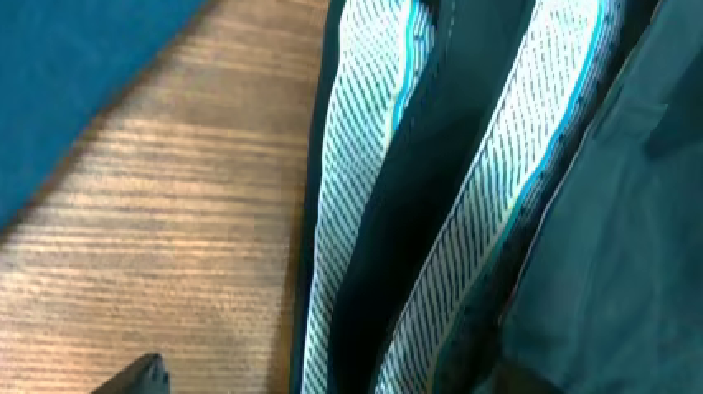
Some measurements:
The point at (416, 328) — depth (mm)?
120 mm
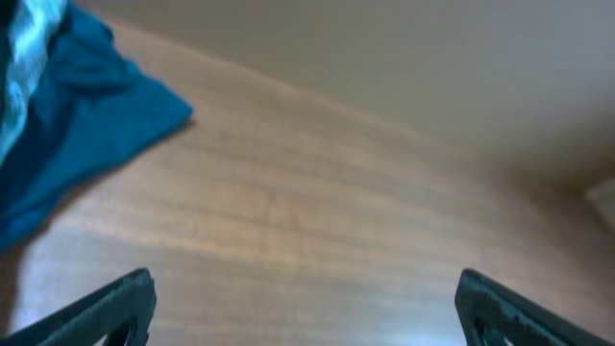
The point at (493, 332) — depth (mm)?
79 mm
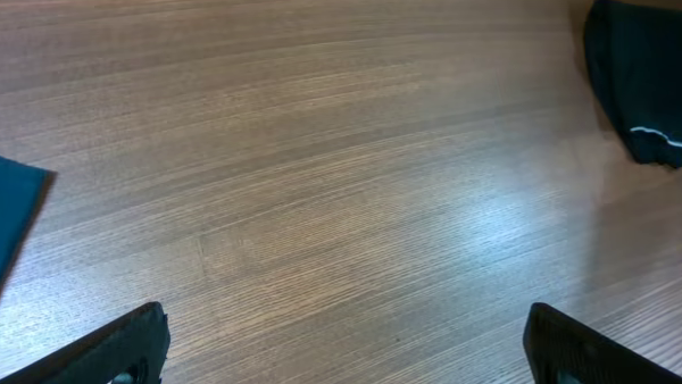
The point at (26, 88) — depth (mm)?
350 mm
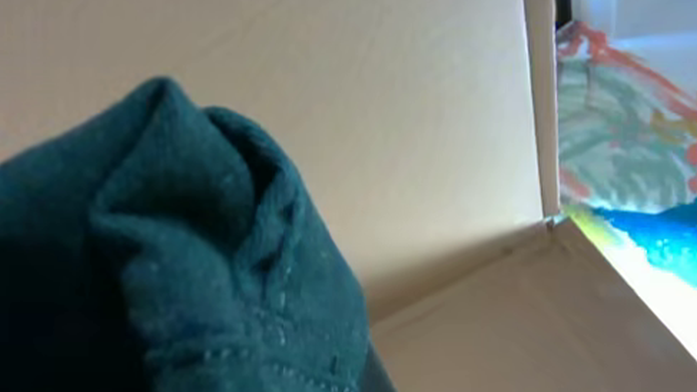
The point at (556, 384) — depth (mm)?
821 mm
